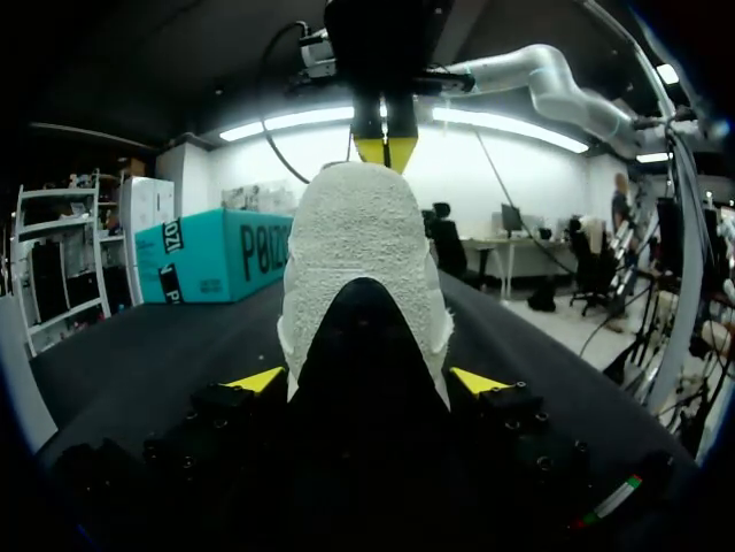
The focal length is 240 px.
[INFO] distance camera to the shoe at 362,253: 0.08 m.
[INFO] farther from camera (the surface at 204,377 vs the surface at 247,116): The surface at 247,116.
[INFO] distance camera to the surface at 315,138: 3.01 m.
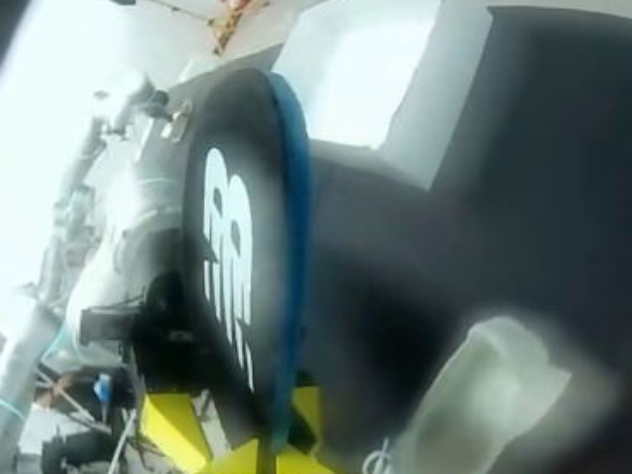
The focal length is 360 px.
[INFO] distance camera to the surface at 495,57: 0.39 m.
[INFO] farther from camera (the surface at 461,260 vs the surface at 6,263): The surface at 6,263.
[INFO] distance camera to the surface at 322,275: 0.55 m.
